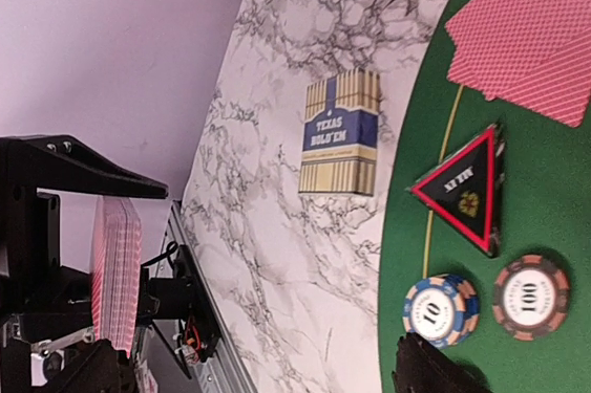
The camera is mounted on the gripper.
the red-black triangle marker left/right from fingers: right: 10.6 cm
end effector to the red-black triangle marker axial: 8.4 cm
